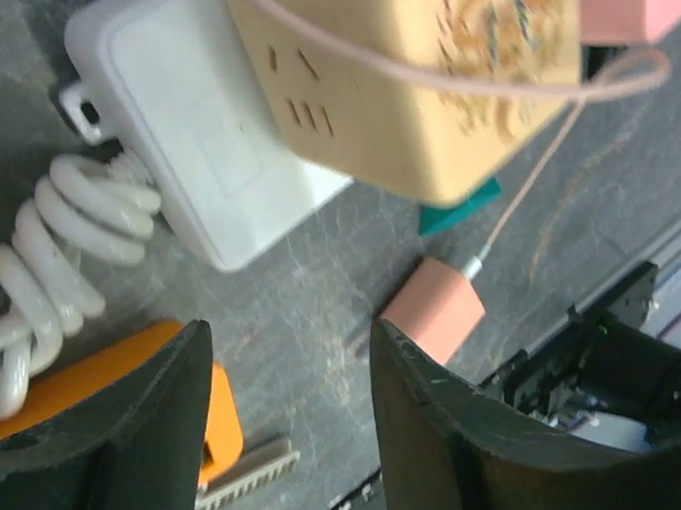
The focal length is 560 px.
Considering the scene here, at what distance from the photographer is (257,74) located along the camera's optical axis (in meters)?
0.14

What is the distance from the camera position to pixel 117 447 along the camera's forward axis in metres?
0.07

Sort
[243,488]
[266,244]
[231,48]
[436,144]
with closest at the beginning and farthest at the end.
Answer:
[436,144] < [231,48] < [266,244] < [243,488]

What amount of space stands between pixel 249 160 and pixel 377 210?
3.91 inches

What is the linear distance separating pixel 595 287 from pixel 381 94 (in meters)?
0.39

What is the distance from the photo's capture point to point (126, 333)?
18.3 centimetres

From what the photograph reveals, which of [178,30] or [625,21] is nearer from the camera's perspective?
[178,30]

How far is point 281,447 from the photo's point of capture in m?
0.25

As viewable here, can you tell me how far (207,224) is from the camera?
154 mm

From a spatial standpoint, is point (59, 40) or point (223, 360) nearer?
point (59, 40)

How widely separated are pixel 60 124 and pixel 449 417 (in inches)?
5.00

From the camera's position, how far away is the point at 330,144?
0.455ft

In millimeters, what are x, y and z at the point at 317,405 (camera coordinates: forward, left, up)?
(267, 12, -73)

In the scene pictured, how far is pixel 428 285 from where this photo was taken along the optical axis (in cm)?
26.4

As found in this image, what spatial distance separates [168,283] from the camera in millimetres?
187

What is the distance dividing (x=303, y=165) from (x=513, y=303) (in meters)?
0.24

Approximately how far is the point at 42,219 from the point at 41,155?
0.064ft

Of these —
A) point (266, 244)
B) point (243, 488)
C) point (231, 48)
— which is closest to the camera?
point (231, 48)

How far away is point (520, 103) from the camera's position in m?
0.13

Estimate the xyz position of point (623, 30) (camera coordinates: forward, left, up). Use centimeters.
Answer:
(15.5, -7.6, 6.0)

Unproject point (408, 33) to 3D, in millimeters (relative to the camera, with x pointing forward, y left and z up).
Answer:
(101, -12, 40)

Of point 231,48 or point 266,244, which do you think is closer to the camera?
point 231,48

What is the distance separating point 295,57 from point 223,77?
2.6 cm
